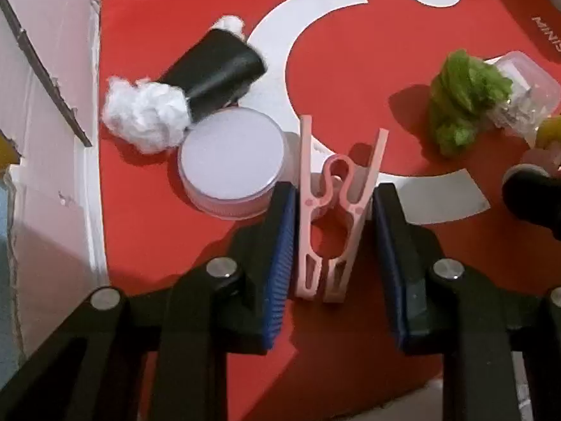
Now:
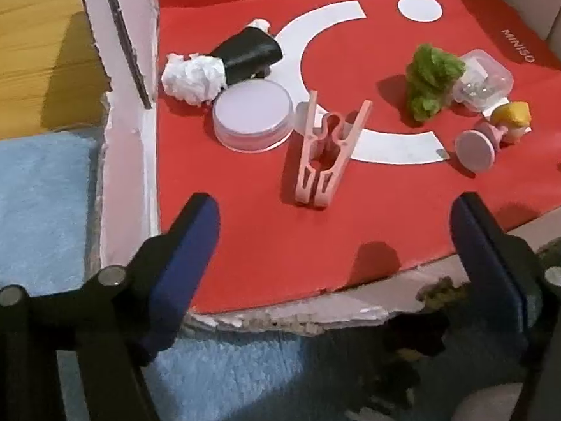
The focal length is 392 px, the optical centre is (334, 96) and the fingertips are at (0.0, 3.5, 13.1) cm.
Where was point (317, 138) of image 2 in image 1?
[320, 203]
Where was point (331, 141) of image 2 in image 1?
[339, 206]
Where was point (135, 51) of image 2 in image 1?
[56, 81]
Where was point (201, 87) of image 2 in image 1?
[157, 133]
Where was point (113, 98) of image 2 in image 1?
[21, 172]
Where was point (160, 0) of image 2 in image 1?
out of view
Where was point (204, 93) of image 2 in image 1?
[163, 140]
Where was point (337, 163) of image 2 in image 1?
[350, 240]
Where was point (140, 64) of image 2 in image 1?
[67, 94]
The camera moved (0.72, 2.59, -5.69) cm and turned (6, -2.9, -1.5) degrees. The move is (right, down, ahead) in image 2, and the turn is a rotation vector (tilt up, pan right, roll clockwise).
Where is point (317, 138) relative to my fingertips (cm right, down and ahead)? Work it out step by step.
Match in image 1: (320, 203)
Lens distortion: small
With the camera's turn undone = (320, 203) rotated by (-6, 2.9, 1.5) degrees = (336, 248)
Parallax in y = 248 − 138 = 110 px
Pixels from centre = 248 − 96 = 152 px
Depth = (focal length × move down − pixels from centre × move ahead) / parallax = (392 × 2.59 − 152 × (-5.69)) / 110 = (1015.28 − (-864.88)) / 110 = 1880.16 / 110 = 17.1 cm
Right of the camera = (x − centre x) × depth / focal length = (317 − 334) × 17.1 / 392 = -0.7 cm
Down from the camera = (y − centre y) × depth / focal length = (138 − 96) × 17.1 / 392 = 1.8 cm
Offset = (right, down, depth) − fingertips = (-0.7, 1.8, 17.1) − (0.0, 3.5, 13.1) = (-0.7, -1.7, 4.0) cm
Between the fingers? no
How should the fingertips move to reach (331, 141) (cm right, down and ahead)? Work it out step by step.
Match in image 1: (339, 206)
Lens distortion: small
With the camera's turn undone = (339, 206) rotated by (-6, 2.9, 1.5) degrees = (356, 252)
Parallax in y = 252 − 141 = 111 px
Pixels from centre = 252 − 96 = 156 px
Depth = (focal length × move down − pixels from centre × move ahead) / parallax = (392 × 2.59 − 156 × (-5.69)) / 111 = (1015.28 − (-887.64)) / 111 = 1902.92 / 111 = 17.1 cm
Right of the camera = (x − centre x) × depth / focal length = (331 − 334) × 17.1 / 392 = -0.1 cm
Down from the camera = (y − centre y) × depth / focal length = (141 − 96) × 17.1 / 392 = 2.0 cm
Offset = (right, down, depth) − fingertips = (-0.1, 2.0, 17.1) − (0.0, 3.5, 13.1) = (-0.1, -1.5, 4.0) cm
Between the fingers? no
